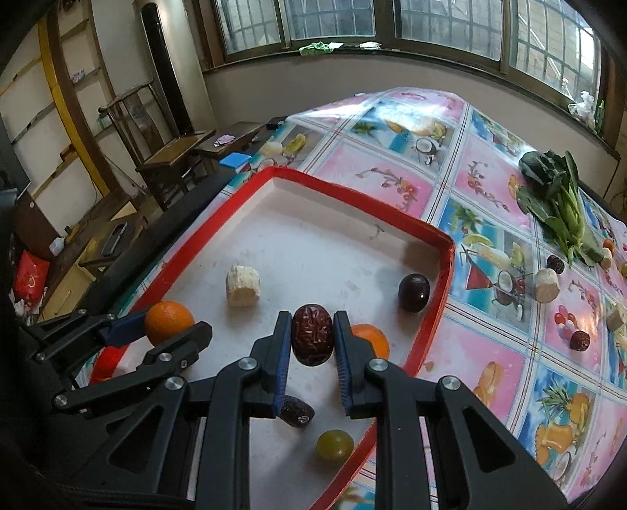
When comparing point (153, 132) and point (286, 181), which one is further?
point (153, 132)

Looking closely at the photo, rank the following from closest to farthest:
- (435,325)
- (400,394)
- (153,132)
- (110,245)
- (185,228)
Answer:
1. (400,394)
2. (435,325)
3. (185,228)
4. (110,245)
5. (153,132)

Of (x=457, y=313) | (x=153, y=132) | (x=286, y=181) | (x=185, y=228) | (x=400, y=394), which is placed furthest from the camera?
(x=153, y=132)

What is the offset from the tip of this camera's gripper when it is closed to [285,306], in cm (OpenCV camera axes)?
(-2.0, -0.1, 4.7)

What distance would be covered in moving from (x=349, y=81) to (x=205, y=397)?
51.52 inches

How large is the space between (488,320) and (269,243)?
200 mm

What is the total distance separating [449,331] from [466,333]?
1.5 cm

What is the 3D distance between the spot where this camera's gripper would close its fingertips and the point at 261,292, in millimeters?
69

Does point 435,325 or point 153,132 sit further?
point 153,132

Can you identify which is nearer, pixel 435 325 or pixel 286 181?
pixel 435 325

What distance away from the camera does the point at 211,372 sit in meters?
0.149

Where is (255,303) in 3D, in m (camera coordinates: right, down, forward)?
(-0.041, 0.033, 0.176)

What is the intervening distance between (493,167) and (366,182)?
0.655 feet

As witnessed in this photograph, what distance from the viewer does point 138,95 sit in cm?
92.9

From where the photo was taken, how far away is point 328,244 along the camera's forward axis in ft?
0.675

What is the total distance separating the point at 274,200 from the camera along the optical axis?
23.9 cm

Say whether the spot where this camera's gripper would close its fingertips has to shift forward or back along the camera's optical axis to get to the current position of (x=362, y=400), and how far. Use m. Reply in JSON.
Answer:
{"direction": "back", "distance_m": 0.064}

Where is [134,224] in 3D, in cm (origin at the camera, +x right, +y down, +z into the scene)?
(-70.9, -13.4, 77.4)

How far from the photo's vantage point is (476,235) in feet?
0.675

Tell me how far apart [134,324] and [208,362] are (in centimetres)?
6.1

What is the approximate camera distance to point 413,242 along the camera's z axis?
0.197m

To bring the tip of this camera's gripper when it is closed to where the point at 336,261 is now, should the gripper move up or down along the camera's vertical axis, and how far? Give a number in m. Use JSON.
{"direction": "up", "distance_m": 0.034}

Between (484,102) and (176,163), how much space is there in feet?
4.926

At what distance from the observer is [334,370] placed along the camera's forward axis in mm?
147

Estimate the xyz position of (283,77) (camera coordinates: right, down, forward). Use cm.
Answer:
(-15.7, -104.1, 109.9)

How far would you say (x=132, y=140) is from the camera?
1.067m

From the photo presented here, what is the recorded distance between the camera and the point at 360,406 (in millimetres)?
64
